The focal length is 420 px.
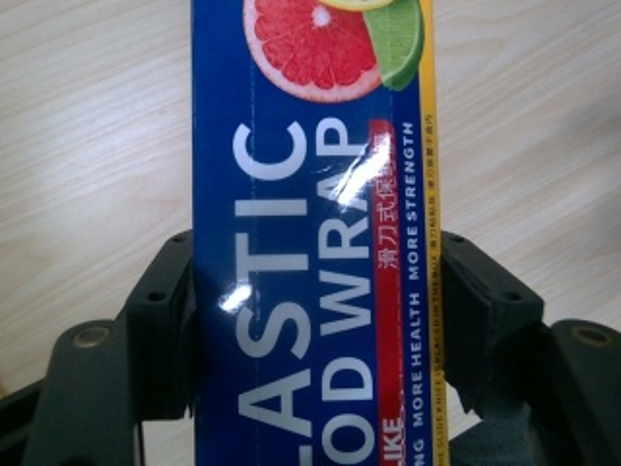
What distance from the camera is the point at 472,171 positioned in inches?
11.71

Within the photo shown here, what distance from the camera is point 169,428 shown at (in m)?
0.255

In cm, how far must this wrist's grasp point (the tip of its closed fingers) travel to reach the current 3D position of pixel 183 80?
17.3

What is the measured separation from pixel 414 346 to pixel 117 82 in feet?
0.721

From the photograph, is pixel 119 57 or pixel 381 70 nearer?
pixel 381 70

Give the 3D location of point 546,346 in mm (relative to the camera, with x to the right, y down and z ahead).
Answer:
(38, 19, 72)

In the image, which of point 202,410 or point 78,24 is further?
point 78,24

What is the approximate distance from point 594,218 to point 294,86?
323 mm

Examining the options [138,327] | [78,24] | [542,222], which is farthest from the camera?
[542,222]

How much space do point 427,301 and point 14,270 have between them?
0.234m

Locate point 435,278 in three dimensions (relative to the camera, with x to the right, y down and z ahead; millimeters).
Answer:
(26, 9, 90)

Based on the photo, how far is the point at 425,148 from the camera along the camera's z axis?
9.1cm

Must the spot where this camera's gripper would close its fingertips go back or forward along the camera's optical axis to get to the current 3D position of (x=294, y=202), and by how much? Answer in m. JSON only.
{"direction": "back", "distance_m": 0.027}

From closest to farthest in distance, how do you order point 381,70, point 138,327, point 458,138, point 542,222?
point 138,327 → point 381,70 → point 458,138 → point 542,222

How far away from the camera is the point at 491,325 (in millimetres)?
75

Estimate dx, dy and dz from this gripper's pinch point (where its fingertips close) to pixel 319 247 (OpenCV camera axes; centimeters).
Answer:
(0.3, -0.5, -2.7)

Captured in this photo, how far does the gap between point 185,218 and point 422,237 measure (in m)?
0.185

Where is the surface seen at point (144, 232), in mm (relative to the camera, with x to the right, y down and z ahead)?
(-98, -1, 241)

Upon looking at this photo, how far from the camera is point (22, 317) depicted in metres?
0.226

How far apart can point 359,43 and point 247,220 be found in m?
0.044

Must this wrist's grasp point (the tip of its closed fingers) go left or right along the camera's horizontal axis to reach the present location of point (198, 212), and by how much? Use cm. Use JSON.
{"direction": "left", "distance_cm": 2.2}

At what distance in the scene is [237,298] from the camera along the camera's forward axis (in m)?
0.084

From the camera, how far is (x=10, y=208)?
0.719 ft

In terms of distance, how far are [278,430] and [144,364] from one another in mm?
30

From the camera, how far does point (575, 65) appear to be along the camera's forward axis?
0.312 meters

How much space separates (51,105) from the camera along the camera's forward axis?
0.721 ft
